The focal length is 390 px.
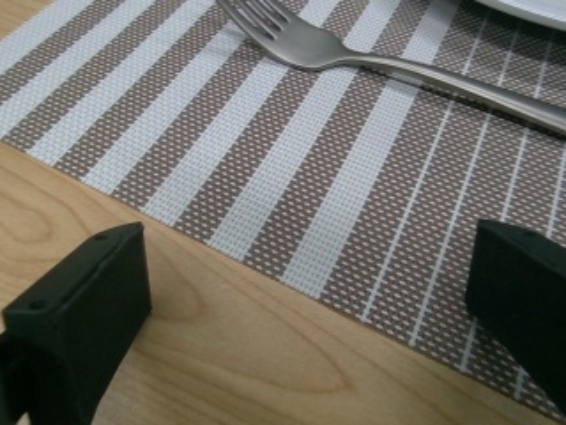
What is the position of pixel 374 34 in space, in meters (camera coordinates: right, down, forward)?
(0.036, -0.070, 0.152)

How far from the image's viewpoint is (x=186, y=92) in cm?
13.5

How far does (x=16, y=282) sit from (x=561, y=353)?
0.123 meters

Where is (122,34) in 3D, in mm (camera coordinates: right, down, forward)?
(-63, -70, 149)

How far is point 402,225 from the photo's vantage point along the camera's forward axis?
112mm

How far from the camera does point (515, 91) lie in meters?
0.139

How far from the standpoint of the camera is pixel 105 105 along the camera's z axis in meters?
0.131

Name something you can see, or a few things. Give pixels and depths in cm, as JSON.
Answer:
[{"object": "fork", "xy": [395, 68], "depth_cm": 13.6}]

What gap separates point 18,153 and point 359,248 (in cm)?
11.1

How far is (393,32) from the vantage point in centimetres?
15.3

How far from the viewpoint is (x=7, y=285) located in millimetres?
100

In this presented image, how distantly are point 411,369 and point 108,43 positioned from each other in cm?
15.3

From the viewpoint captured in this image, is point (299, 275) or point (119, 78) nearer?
point (299, 275)

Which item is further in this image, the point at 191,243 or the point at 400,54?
the point at 400,54

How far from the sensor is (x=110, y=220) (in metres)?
0.110

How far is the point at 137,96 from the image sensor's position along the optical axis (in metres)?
0.134
